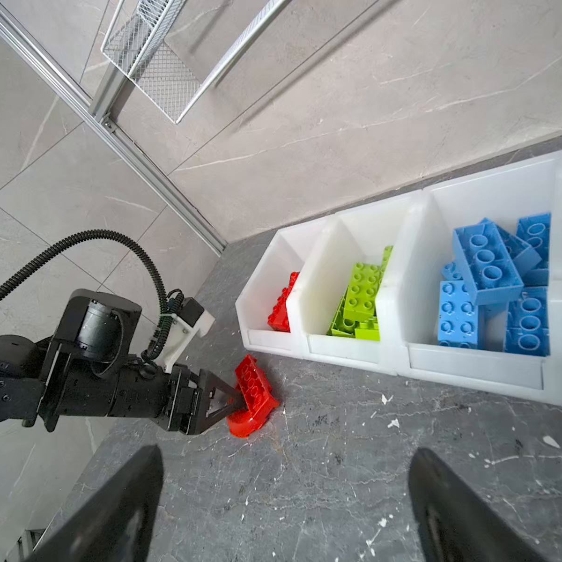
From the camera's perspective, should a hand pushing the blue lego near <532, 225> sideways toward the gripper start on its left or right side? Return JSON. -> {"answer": "right"}
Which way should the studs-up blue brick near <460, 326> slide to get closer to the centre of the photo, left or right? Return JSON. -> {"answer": "left"}
